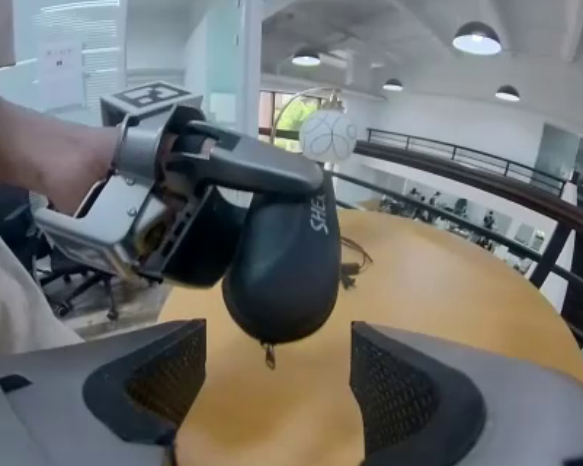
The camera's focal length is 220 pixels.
Query: Which has more distance from the camera: the surface at (266, 314) or the surface at (231, 372)?
Result: The surface at (231, 372)
Query: Work out which of the surface at (109, 288) and the surface at (227, 160) is closer to the camera.
Result: The surface at (227, 160)
Query: The surface at (300, 26) or the surface at (233, 179), farther from camera?
Result: The surface at (300, 26)
Query: What distance is the surface at (372, 127) from the camera at? Use centimetres.
Result: ~558.2 cm
Query: What distance separates the surface at (231, 372) from the surface at (227, 160)? Use centimetres.
Result: ~31.2 cm
Query: How far apart are the surface at (372, 127) and the surface at (233, 179) in real space, point to point? Use centimetres.
Result: ~659.5 cm
